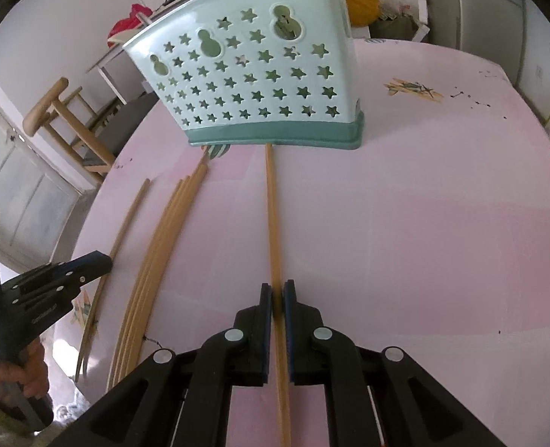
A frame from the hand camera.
The offset in depth of the surface at (247, 202) relative to the surface at (320, 221) is 2.5 cm.
Seen from the camera, the surface at (159, 136) lies at a depth of 28.7 cm.
Between the surface at (209, 292) and the surface at (101, 263), the one that comes first in depth is the surface at (209, 292).
